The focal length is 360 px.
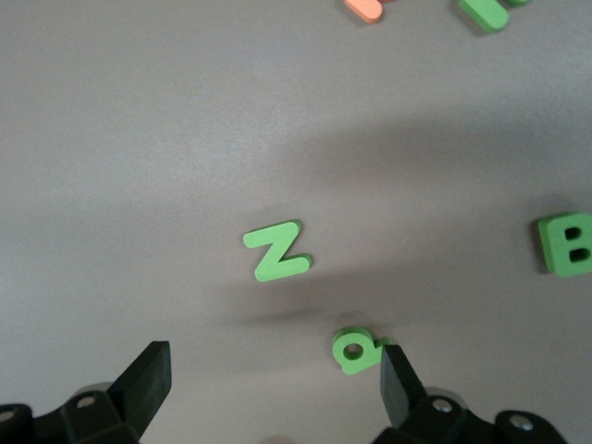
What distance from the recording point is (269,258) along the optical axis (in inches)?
7.84

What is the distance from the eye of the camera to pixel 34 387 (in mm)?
246

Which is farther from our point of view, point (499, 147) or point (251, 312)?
point (251, 312)

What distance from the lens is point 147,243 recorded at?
21.3 cm

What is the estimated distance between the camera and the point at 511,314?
196 mm

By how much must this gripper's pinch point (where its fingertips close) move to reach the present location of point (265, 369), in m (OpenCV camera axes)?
(-0.010, 0.027, 0.057)

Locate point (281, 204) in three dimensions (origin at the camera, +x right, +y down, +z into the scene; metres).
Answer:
(-0.009, -0.012, 0.199)

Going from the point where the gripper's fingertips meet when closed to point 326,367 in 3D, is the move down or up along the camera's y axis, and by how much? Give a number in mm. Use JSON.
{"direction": "down", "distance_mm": 23}

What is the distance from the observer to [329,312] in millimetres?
209

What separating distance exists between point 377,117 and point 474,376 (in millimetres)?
158

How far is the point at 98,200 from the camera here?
0.211 metres

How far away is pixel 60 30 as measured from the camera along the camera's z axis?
0.635 feet

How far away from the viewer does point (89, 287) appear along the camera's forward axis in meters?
0.224

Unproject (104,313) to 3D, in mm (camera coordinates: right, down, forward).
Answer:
(-124, 56, 227)

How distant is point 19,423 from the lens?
9.5 centimetres

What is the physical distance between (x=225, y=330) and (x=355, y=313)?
80 millimetres

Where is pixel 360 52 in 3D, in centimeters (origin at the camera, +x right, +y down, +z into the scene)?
(3.1, -8.7, 17.8)

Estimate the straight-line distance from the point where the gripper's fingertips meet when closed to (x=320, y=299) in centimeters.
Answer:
5.3

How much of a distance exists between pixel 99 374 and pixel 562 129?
30.7 cm

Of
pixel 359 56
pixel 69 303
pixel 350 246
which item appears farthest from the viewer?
pixel 69 303

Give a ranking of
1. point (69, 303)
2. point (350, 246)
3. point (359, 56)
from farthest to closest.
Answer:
point (69, 303) → point (350, 246) → point (359, 56)

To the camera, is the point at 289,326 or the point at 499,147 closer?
the point at 499,147

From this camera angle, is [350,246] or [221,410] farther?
[221,410]

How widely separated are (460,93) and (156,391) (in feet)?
0.625

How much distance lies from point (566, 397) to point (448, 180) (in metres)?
0.143

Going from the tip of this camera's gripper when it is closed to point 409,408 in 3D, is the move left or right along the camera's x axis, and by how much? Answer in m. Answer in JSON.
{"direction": "right", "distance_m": 0.045}
